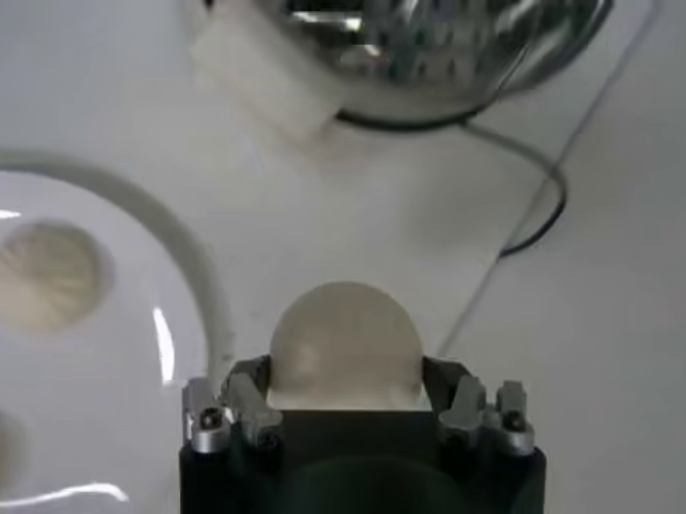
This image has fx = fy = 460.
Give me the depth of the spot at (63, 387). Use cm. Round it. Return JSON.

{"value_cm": 41}

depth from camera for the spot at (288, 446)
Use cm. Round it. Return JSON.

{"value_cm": 14}

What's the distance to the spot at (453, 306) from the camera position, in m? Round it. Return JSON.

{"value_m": 0.56}

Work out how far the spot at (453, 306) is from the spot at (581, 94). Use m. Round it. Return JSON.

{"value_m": 0.30}

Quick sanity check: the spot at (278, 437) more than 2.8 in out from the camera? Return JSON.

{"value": true}

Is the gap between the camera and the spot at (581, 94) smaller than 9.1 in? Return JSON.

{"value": false}

